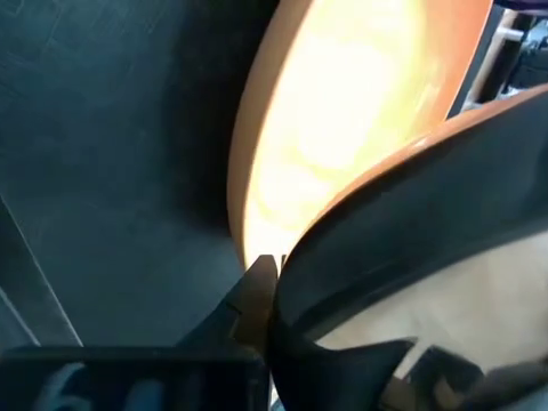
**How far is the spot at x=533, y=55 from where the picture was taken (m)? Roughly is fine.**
That's 0.55 metres.

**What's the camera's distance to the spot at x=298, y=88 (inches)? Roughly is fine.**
About 7 inches from the camera.

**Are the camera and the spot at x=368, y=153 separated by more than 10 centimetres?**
Yes

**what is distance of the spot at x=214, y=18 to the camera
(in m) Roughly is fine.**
0.13 metres.

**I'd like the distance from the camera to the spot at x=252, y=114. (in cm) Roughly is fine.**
Depth: 13 centimetres.

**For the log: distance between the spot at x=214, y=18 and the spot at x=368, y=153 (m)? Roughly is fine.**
About 0.19 metres, straight-line.

